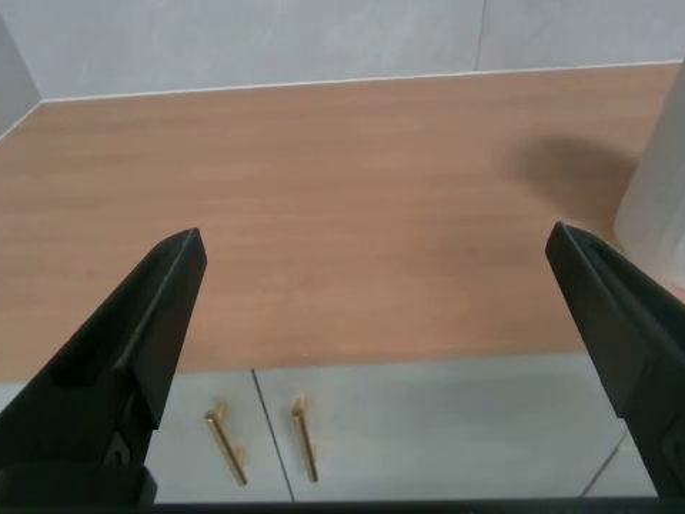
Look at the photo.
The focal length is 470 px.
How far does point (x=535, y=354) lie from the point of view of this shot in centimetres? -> 36.4 centimeters
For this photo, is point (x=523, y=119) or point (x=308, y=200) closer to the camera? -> Point (x=308, y=200)
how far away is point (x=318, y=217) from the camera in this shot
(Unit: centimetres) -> 50.9 centimeters
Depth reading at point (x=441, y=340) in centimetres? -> 37.7 centimeters
